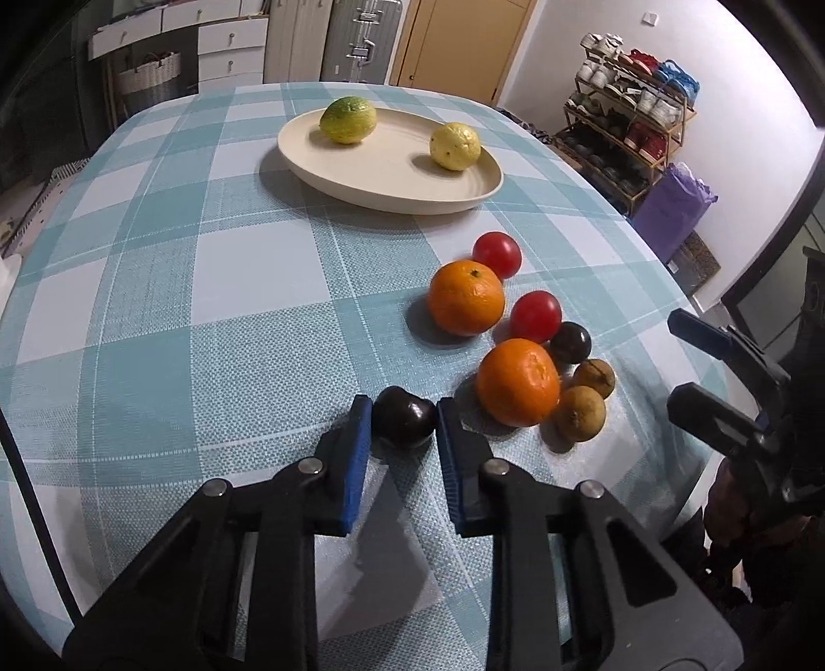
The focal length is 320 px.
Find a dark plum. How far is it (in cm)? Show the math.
Position in the image: (403, 425)
Opposite edges: (390, 446), (413, 394)
Size in pixels = √((413 - 390)² + (446 - 394)²) = 57 px
Actual size ≈ 2.4 cm
Depth = focal length × actual size / size in pixels = 320 × 2.4 / 57 = 13.5 cm
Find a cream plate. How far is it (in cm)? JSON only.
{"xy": [392, 181], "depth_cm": 26.9}
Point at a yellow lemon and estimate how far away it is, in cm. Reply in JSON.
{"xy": [455, 146], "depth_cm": 27.1}
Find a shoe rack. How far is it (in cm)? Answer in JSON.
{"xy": [629, 129], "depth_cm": 120.6}
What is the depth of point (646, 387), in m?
0.20
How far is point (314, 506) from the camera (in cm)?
6.6
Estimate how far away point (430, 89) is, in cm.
222.1
